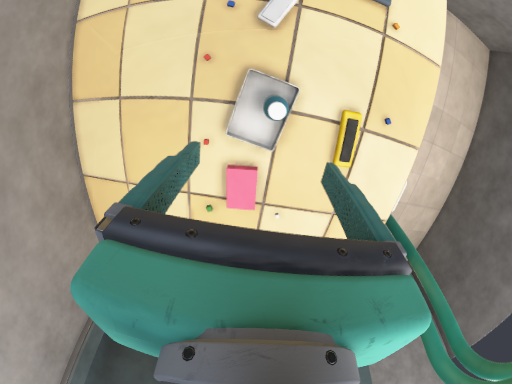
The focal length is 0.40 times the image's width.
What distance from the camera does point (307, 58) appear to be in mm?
451

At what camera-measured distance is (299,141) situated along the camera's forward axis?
570 mm

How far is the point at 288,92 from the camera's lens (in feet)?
1.64

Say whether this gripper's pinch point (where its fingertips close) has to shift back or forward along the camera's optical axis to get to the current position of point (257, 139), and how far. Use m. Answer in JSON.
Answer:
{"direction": "forward", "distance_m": 0.363}

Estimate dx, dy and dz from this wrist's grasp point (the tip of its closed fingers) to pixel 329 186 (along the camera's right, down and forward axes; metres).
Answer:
(0.062, 0.025, -0.021)

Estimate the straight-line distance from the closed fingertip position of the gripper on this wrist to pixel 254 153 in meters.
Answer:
0.40

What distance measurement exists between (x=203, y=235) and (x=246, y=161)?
0.55 m

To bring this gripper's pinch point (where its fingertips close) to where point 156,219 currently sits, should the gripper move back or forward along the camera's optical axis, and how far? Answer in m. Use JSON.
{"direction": "back", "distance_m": 0.131}

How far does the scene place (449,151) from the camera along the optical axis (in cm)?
127.1

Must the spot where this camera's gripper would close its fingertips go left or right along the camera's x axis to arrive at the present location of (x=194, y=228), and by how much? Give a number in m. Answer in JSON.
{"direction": "left", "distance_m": 0.030}

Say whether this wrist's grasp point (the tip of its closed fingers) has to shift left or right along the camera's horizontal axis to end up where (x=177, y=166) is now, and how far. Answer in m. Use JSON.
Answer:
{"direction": "left", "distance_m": 0.064}

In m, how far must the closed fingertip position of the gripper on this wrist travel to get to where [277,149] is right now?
0.39

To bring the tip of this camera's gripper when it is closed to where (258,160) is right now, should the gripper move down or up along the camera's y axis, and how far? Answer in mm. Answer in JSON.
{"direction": "up", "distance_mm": 62}

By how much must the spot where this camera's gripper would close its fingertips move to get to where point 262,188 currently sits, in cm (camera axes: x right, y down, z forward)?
(1.3, 1.9, 44.6)

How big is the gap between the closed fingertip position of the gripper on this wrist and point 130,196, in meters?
0.13

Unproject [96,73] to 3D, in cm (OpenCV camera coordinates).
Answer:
(-52.3, -38.9, 45.7)

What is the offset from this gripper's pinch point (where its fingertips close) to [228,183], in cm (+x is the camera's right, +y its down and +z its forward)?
(-8.9, 0.5, 40.7)

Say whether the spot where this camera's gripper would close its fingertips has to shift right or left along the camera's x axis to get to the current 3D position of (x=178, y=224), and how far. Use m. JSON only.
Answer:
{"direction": "left", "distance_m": 0.037}

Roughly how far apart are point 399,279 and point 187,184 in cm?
66.0

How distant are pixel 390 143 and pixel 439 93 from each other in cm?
129.9
